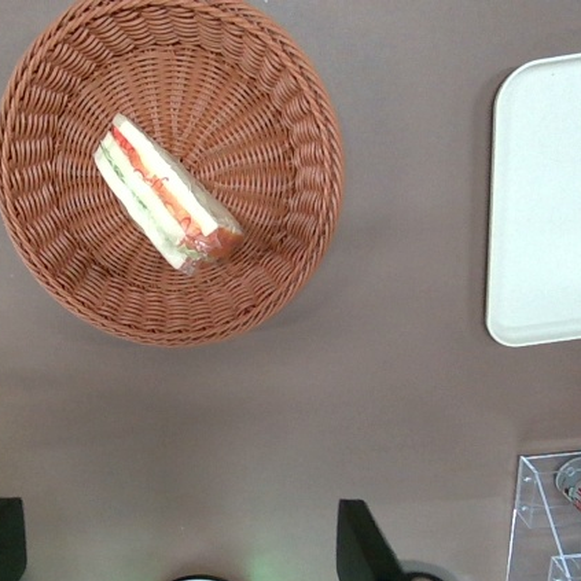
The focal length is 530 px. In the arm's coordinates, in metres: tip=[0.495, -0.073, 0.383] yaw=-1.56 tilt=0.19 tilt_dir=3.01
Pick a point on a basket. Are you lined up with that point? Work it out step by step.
Basket: at (216, 83)
Going straight down, the gripper lands at: (219, 259)
Error right in the picture ≈ -0.001 m
Error up in the picture ≈ 0.151 m
Picture right, in the arm's axes = (cos(yaw), sin(yaw)) = (cos(-1.56), sin(-1.56)) = (0.011, -1.000)
Picture up, in the arm's axes = (-sin(yaw), cos(yaw)) = (1.000, 0.011)
Move = error right · picture right + error up · picture up = -0.001 · (0.011, -1.000) + 0.151 · (1.000, 0.011) = (0.151, 0.003) m
Goal = tip + move = (0.495, -0.073) + (0.151, 0.003) = (0.646, -0.070) m
Length of the move = √(0.151² + 0.003²) = 0.151 m
Lined up (within 0.02 m)? 0.151 ≥ 0.02, so no
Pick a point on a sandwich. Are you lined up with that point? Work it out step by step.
Sandwich: at (186, 223)
Going straight down, the gripper lands at: (219, 259)
Error right in the picture ≈ -0.021 m
Error up in the picture ≈ 0.048 m
Picture right, in the arm's axes = (cos(yaw), sin(yaw)) = (cos(-1.56), sin(-1.56)) = (0.011, -1.000)
Picture up, in the arm's axes = (-sin(yaw), cos(yaw)) = (1.000, 0.011)
Move = error right · picture right + error up · picture up = -0.021 · (0.011, -1.000) + 0.048 · (1.000, 0.011) = (0.048, 0.022) m
Goal = tip + move = (0.495, -0.073) + (0.048, 0.022) = (0.543, -0.051) m
Length of the move = √(0.048² + 0.022²) = 0.053 m
Lined up (within 0.02 m)? 0.053 ≥ 0.02, so no
